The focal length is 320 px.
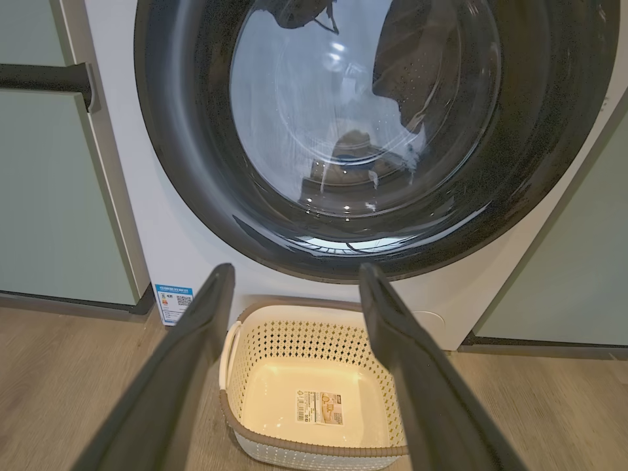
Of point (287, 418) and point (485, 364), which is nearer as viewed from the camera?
point (287, 418)

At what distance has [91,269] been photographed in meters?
0.529

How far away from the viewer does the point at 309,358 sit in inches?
24.21

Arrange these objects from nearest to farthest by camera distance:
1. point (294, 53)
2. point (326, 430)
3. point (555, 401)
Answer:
point (294, 53), point (326, 430), point (555, 401)

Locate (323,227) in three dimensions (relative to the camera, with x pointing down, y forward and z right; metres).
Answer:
(-0.011, 0.457, 0.013)

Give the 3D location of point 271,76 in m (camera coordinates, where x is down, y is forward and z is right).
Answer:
(-0.180, 0.353, -0.048)

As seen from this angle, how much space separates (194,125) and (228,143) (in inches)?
1.85

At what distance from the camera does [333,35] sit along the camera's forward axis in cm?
32.8

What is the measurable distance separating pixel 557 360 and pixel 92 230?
3.086 ft

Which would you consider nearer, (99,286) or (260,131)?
(260,131)

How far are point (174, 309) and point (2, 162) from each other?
35.0 cm

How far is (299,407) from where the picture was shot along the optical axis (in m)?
0.552

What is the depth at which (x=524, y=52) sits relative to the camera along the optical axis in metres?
0.303

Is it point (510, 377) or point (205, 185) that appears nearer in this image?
point (205, 185)

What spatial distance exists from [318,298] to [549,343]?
0.481 metres

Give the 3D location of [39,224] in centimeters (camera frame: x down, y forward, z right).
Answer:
(-1.7, 46.6, -42.6)

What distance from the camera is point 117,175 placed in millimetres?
434

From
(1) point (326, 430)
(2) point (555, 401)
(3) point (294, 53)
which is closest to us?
(3) point (294, 53)

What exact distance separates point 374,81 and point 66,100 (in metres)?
0.361

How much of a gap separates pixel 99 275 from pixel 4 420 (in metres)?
0.281

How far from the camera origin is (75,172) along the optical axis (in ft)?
1.354

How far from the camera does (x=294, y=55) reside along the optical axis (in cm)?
34.1

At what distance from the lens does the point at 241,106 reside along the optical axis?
1.219ft
